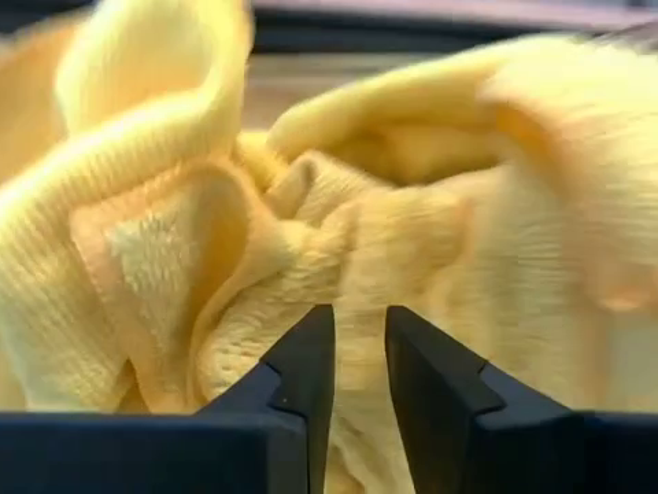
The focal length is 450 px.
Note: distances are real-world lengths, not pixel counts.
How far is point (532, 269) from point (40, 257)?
0.12 meters

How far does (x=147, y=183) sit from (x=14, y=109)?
0.05 metres

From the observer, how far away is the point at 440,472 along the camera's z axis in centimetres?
7.0

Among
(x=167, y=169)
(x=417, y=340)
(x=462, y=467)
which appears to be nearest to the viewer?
(x=462, y=467)

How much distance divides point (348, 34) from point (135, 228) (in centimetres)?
15.8

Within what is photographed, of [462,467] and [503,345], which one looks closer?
[462,467]

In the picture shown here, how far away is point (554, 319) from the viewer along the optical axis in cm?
11.6

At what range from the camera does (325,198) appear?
12.4 cm

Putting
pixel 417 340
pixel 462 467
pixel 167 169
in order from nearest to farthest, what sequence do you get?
pixel 462 467 < pixel 417 340 < pixel 167 169

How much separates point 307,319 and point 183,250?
36 mm

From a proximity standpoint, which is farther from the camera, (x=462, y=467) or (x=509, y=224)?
(x=509, y=224)

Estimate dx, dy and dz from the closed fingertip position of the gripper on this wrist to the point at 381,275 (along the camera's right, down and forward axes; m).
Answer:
(0.005, -0.012, 0.010)

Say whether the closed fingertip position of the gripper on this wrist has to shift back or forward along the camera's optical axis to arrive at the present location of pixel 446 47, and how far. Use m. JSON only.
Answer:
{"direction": "forward", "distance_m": 0.111}

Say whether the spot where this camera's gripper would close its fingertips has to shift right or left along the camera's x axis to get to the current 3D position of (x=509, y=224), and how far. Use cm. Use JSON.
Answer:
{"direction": "right", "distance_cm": 3.8}

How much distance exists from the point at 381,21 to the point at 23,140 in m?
0.17

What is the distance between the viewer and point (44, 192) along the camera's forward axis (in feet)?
0.31

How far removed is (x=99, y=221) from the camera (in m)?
0.10

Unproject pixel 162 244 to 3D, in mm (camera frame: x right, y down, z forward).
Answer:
(-39, 0, 103)

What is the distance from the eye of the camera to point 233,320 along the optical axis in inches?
4.57

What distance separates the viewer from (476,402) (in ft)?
0.20

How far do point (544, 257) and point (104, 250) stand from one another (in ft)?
0.35

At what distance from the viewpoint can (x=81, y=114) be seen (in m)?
0.11

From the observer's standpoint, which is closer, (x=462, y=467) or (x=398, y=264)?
(x=462, y=467)

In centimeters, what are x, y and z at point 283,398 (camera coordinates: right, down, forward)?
(-0.6, 2.1, 6.2)

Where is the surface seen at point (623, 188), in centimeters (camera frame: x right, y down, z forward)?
(6.6, -1.3, 9.9)

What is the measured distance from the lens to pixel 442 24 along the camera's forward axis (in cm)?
22.0

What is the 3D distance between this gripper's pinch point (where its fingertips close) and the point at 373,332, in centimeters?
1.0
